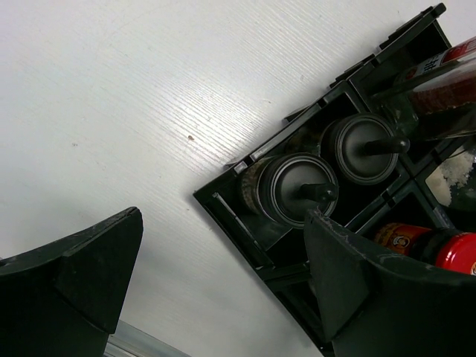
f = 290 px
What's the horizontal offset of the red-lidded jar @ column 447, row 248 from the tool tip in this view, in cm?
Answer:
right 17.9cm
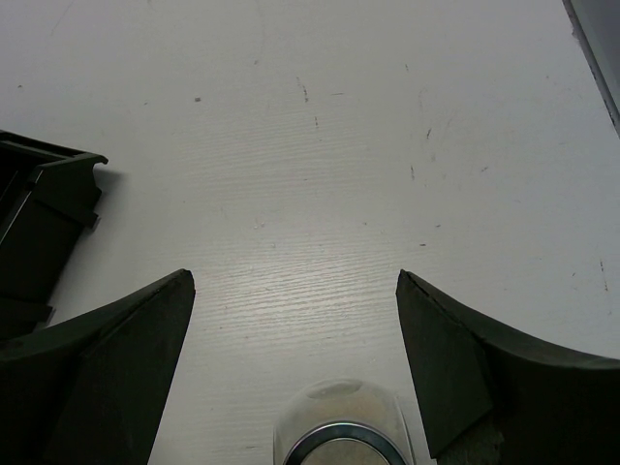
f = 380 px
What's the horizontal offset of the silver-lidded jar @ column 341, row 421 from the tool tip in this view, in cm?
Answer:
right 2.2cm
